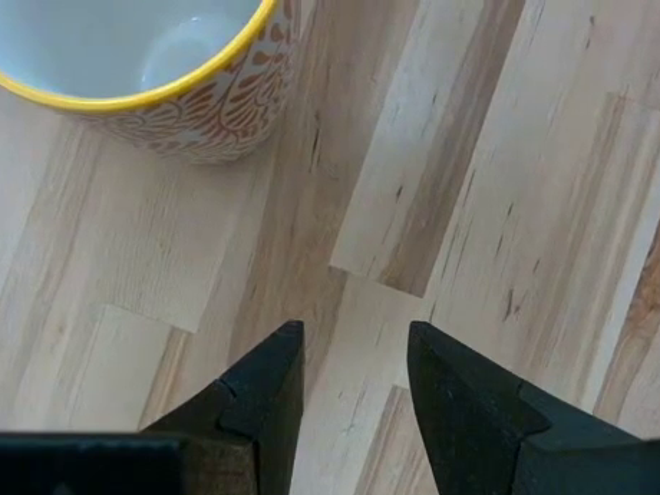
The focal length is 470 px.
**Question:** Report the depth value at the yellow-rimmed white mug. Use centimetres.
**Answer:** Approximately 20.2 centimetres

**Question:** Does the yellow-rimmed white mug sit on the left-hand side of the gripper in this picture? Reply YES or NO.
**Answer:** YES

